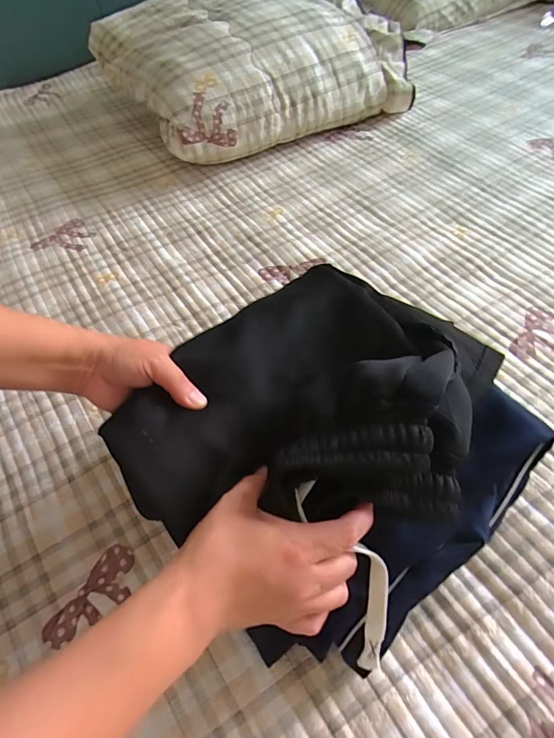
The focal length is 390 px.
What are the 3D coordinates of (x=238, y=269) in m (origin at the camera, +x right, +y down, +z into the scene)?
(-0.059, -0.153, 0.590)

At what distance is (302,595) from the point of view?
0.799 feet

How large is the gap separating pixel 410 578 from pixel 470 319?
335mm

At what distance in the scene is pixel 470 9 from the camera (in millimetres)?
963

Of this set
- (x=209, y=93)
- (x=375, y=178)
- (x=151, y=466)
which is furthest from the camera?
(x=375, y=178)

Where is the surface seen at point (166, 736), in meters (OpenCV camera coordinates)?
(-0.087, 0.290, 0.329)

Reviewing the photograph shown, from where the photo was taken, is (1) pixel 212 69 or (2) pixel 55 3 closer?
(1) pixel 212 69

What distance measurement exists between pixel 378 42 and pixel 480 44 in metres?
0.45

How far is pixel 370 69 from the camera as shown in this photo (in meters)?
0.70

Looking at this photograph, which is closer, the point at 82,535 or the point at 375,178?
the point at 82,535

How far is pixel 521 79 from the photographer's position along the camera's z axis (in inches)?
32.70

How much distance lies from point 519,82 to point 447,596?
1.03 metres

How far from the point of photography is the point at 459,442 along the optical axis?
0.938 feet

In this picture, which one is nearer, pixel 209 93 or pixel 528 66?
pixel 209 93

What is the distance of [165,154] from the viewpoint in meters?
0.76

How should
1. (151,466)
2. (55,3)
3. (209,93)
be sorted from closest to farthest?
(151,466), (209,93), (55,3)

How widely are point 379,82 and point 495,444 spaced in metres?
0.73

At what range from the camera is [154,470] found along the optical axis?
306mm

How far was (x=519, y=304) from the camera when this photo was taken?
517mm

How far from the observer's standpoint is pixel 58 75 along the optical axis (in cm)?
95.2

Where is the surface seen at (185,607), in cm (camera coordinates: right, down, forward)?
(-5.0, 12.8, 22.0)

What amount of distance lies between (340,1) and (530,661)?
103.8 cm

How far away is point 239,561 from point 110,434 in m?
0.15
